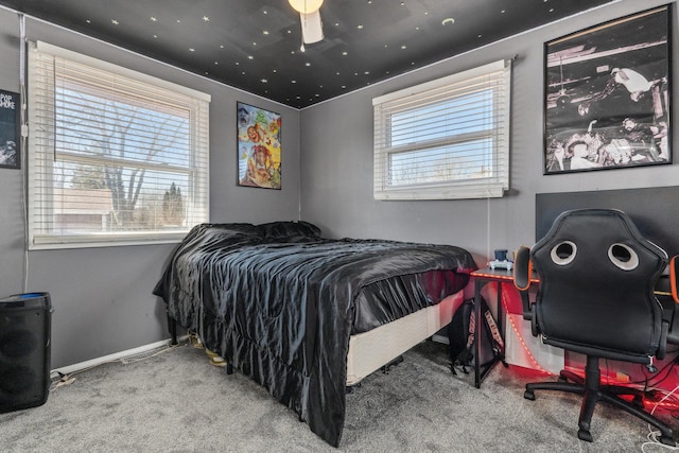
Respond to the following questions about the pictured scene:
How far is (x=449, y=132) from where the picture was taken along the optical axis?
9.11 ft

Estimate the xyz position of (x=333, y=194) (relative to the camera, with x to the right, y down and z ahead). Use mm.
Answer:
(-67, -367, 3658)

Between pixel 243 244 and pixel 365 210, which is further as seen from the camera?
pixel 365 210

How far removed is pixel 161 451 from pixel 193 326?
995 millimetres

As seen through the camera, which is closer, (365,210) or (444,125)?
(444,125)

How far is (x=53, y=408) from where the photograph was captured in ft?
5.96

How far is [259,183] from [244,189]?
188 millimetres

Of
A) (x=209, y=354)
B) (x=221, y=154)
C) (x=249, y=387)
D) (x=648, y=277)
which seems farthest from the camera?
(x=221, y=154)

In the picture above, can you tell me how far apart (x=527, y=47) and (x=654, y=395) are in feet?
8.01

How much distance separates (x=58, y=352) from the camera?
226 centimetres

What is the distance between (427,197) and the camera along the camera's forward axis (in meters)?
2.86

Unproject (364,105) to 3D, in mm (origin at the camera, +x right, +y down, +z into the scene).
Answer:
(265, -1284, 3367)

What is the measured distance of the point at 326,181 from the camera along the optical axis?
3729 mm

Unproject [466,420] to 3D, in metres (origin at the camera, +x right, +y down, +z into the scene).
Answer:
(0.67, 1.03, 1.68)

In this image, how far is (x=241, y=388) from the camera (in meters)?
2.02

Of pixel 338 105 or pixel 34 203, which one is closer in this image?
pixel 34 203

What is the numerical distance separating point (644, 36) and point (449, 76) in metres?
1.21

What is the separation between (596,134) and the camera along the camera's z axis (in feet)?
6.88

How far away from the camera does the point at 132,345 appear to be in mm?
2604

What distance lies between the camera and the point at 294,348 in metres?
1.57

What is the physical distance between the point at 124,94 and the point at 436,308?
2.92 m

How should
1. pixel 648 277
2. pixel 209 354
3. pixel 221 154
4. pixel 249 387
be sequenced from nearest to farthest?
pixel 648 277 < pixel 249 387 < pixel 209 354 < pixel 221 154

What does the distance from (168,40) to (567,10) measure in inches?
113
